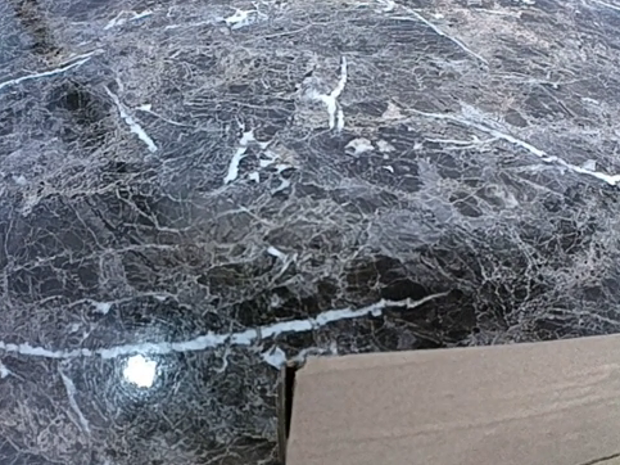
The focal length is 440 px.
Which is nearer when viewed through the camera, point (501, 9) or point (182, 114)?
point (182, 114)

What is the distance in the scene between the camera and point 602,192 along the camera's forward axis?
0.240 m

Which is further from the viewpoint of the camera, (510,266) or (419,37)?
(419,37)

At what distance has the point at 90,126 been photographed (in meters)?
0.268

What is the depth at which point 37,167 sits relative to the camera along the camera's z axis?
0.833ft

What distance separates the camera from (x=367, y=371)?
10.6 cm

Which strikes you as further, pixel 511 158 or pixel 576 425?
pixel 511 158

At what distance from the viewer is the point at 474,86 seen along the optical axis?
28.0 centimetres

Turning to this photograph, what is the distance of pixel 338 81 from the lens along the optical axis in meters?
0.281

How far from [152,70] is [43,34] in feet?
0.509

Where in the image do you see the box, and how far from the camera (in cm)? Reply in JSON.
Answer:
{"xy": [499, 424], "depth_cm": 8.5}

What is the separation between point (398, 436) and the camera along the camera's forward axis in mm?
83

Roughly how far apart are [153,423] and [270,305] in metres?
0.080

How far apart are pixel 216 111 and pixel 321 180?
0.086 metres

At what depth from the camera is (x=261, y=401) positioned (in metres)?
0.187

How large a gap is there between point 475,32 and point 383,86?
0.359ft

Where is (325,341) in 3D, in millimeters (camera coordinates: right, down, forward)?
(7, 50, 201)

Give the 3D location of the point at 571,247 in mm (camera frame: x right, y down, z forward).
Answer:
(150, 7, 222)
